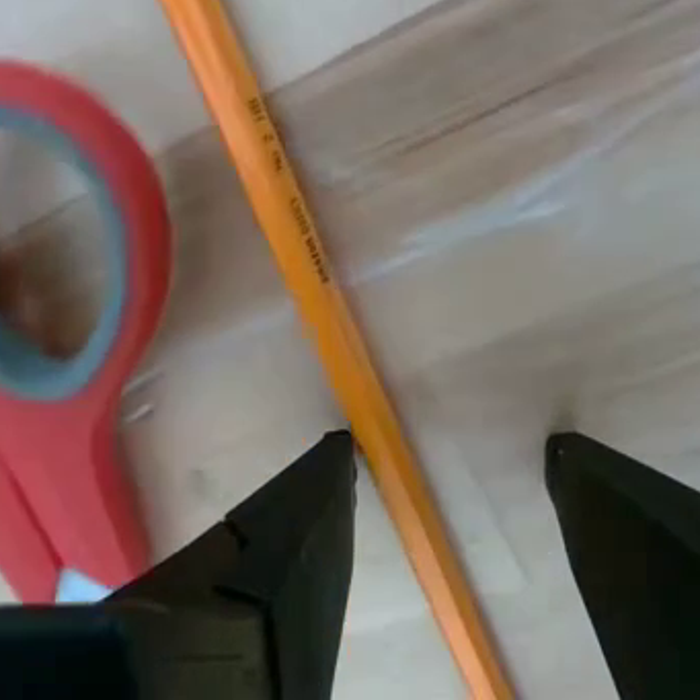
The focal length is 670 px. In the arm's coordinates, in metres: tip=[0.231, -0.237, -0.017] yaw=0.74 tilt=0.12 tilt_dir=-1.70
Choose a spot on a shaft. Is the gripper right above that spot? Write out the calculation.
Shaft: at (368, 444)
Going straight down, the gripper lands at: (450, 452)
Gap right in the image ≈ -0.012 m
Gap up in the image ≈ 0.007 m
Image right, in the arm's axes = (cos(yaw), sin(yaw)) = (cos(0.74), sin(0.74)) = (0.738, 0.674)
Image up, in the arm's axes = (-sin(yaw), cos(yaw)) = (-0.674, 0.738)
Move = gap right * image right + gap up * image up = -0.012 * (0.738, 0.674) + 0.007 * (-0.674, 0.738) = (-0.014, -0.003) m
Goal = tip + move = (0.231, -0.237) + (-0.014, -0.003) = (0.217, -0.240) m
Distance to move = sqrt((-0.014)^2 + (-0.003)^2) = 0.014 m
Lined up (within 0.02 m)? 0.014 < 0.02, so yes
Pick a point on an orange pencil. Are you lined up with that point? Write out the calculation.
Orange pencil: at (282, 228)
Going straight down, the gripper lands at: (450, 452)
Gap right in the image ≈ -0.023 m
Gap up in the image ≈ 0.039 m
Image right, in the arm's axes = (cos(yaw), sin(yaw)) = (cos(0.74), sin(0.74)) = (0.738, 0.674)
Image up, in the arm's axes = (-sin(yaw), cos(yaw)) = (-0.674, 0.738)
Move = gap right * image right + gap up * image up = -0.023 * (0.738, 0.674) + 0.039 * (-0.674, 0.738) = (-0.043, 0.013) m
Goal = tip + move = (0.231, -0.237) + (-0.043, 0.013) = (0.188, -0.224) m
Distance to move = sqrt((-0.043)^2 + 0.013^2) = 0.045 m
Lined up (within 0.02 m)? 0.045 >= 0.02, so no
